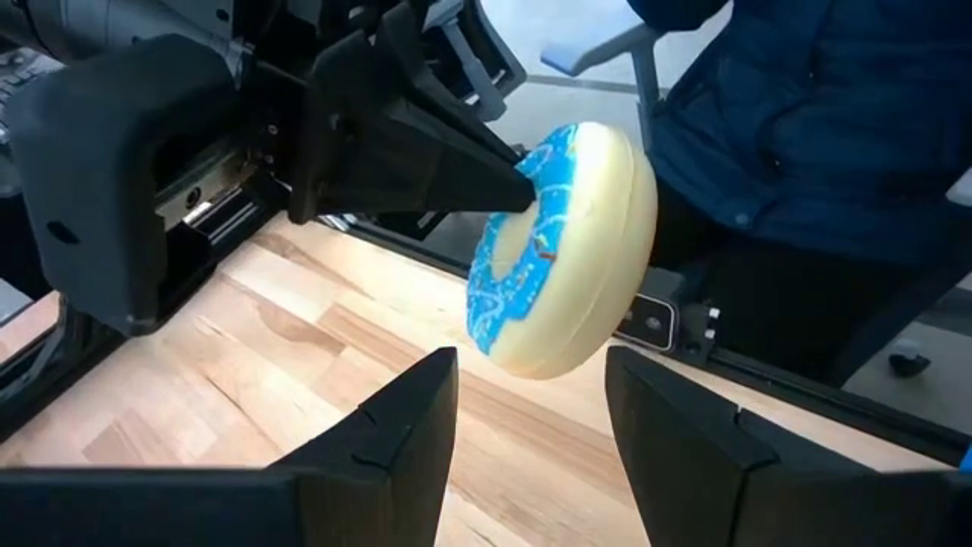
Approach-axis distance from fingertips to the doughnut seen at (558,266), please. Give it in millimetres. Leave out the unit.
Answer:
26
